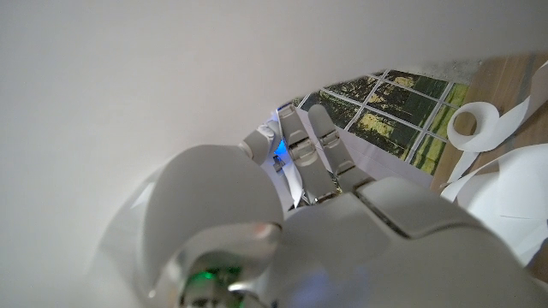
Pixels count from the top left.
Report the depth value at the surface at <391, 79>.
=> I'd say 717 millimetres.
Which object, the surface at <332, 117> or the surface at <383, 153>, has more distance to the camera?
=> The surface at <332, 117> is more distant.
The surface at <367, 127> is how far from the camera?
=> The camera is 655 millimetres from the surface at <367, 127>.
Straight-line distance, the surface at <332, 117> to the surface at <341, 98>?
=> Roughly 90 millimetres.
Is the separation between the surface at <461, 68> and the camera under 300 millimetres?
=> no
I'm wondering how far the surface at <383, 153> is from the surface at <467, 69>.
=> Straight line: 392 millimetres.
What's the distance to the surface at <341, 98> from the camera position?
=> Roughly 731 millimetres.
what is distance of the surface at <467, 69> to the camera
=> Estimated at 632 millimetres.
